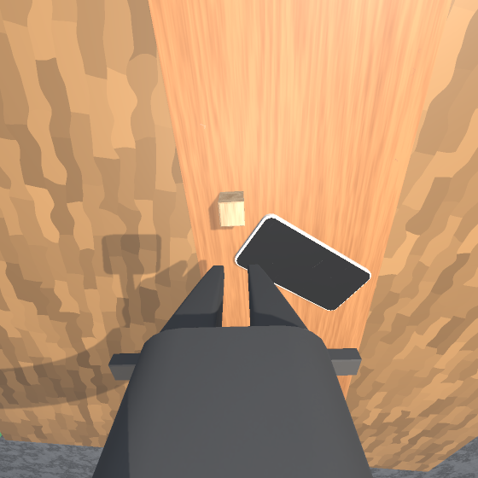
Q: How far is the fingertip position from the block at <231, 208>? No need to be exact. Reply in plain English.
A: The separation between the fingertips and the block at <231, 208> measures 9 cm.
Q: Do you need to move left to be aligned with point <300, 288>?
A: No.
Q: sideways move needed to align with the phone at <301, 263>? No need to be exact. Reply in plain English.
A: Measured sideways from the fingers, the position of the phone at <301, 263> is 8 cm to the right.
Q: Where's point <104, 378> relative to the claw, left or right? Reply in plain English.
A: To bring the tool in line with point <104, 378>, nudge it left.
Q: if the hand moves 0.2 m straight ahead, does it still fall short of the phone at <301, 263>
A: No.
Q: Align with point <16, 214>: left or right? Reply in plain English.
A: For alignment with point <16, 214>, the direction of travel is left.
